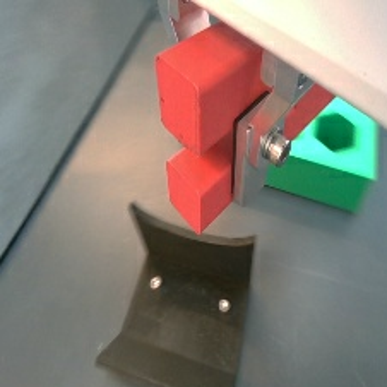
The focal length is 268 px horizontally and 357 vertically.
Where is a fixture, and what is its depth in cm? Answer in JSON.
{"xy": [185, 317], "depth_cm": 27.3}
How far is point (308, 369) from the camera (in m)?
0.254
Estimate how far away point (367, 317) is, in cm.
27.2
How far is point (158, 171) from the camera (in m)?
0.366
